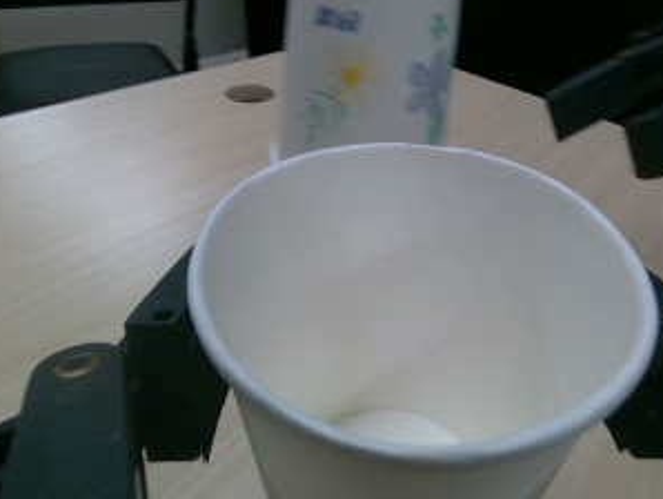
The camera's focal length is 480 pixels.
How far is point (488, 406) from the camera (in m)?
0.101
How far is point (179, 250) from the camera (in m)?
0.295
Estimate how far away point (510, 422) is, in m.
0.095
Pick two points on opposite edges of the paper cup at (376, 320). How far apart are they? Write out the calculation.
Actual size ≈ 5.9 cm
Edges: (194, 320), (655, 320)
Size in pixels = 655 − 194 = 461 px
